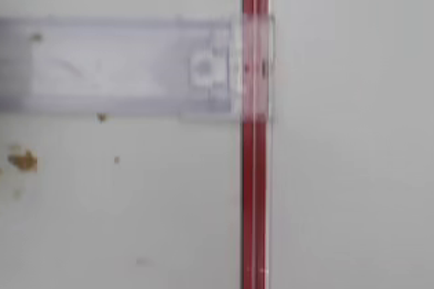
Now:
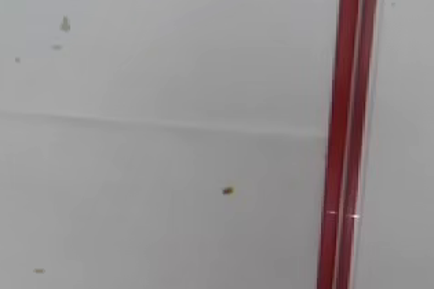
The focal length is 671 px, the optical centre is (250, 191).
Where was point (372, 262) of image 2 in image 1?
out of view
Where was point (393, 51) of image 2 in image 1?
out of view
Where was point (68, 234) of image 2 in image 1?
out of view
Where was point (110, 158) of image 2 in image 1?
out of view
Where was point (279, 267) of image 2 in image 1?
out of view
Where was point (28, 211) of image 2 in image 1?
out of view
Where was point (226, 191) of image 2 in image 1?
out of view
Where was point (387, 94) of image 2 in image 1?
out of view
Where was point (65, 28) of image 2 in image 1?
out of view
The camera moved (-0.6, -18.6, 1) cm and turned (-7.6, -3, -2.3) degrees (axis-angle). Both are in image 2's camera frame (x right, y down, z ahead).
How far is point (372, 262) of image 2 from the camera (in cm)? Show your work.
In image 1: out of view, so can't triangulate
Depth ≈ 21.7 cm
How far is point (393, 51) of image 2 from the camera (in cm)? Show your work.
In image 1: out of view, so can't triangulate
Depth ≈ 19.8 cm
